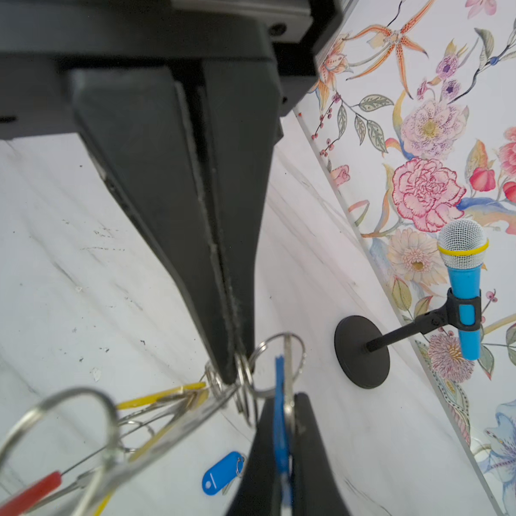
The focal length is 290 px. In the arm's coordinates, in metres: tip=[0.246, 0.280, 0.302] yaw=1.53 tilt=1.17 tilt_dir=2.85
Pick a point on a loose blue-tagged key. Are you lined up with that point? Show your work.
Loose blue-tagged key: at (222, 473)
Going straight down, the gripper lands at: (138, 453)
Offset right in the picture ≈ 0.091 m
Offset up in the picture ≈ -0.016 m
Picture right, in the arm's axes = (cos(yaw), sin(yaw)) = (cos(1.53), sin(1.53)) = (0.041, 0.999)
Picture up, in the arm's axes = (-sin(yaw), cos(yaw)) = (-0.999, 0.041)
Move = offset right × picture right + offset up × picture up = 0.091 × (0.041, 0.999) + (-0.016) × (-0.999, 0.041) = (0.020, 0.090) m
Goal = tip + move = (0.246, 0.280) + (0.020, 0.090) = (0.266, 0.370) m
Length of the move = √(0.020² + 0.090²) = 0.092 m
Lined up (within 0.02 m)? 0.092 ≥ 0.02, so no
